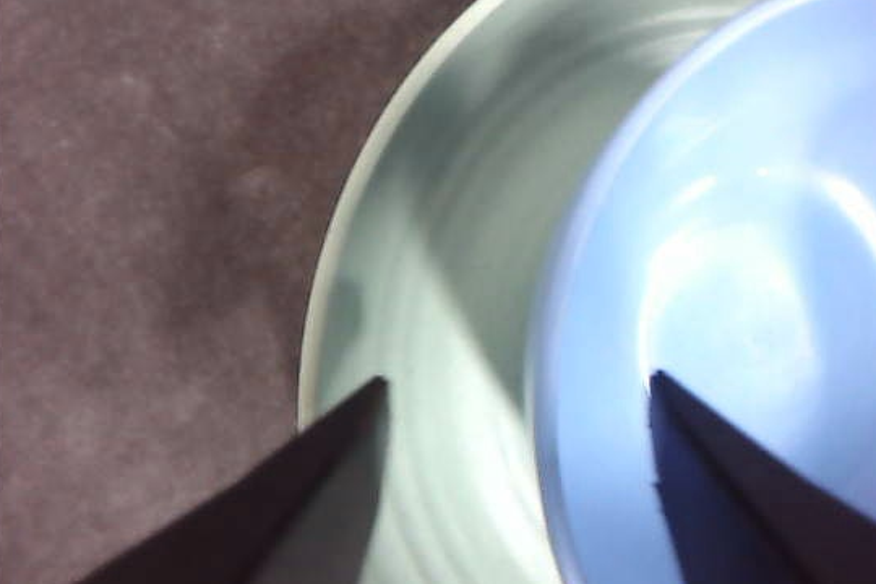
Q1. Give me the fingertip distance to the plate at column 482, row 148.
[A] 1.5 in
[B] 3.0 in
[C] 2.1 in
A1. [C]

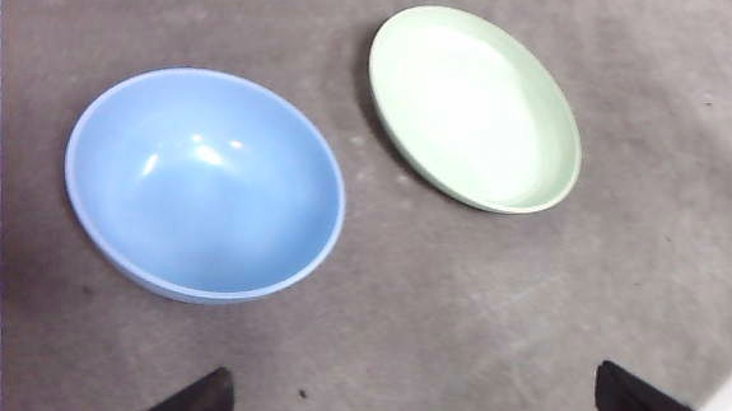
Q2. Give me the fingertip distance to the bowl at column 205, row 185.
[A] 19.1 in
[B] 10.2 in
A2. [B]

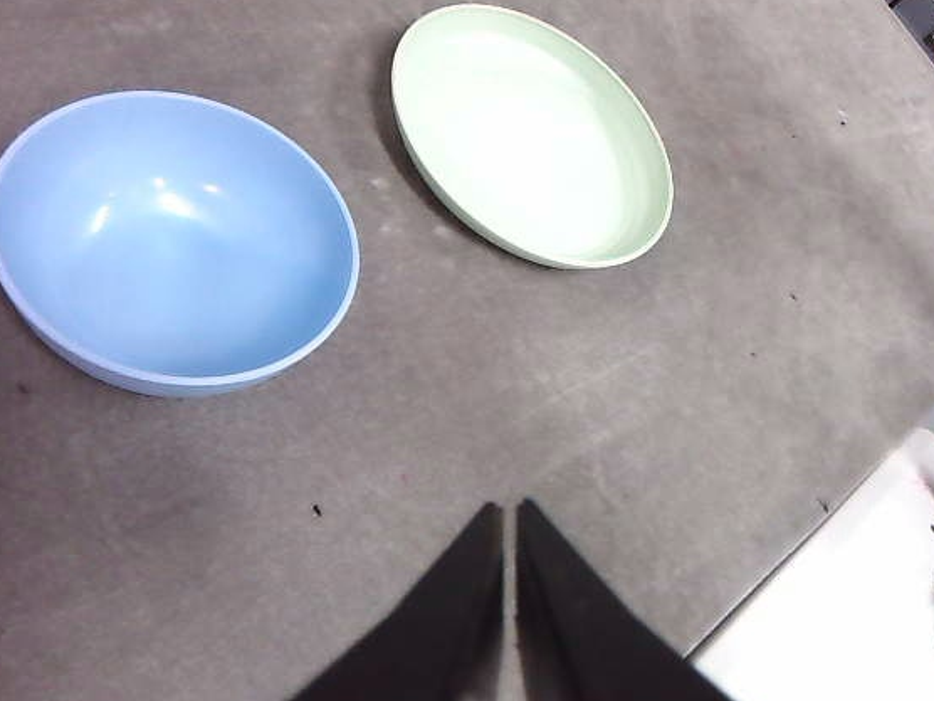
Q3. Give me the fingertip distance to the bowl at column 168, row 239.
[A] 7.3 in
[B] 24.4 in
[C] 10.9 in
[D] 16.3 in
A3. [C]

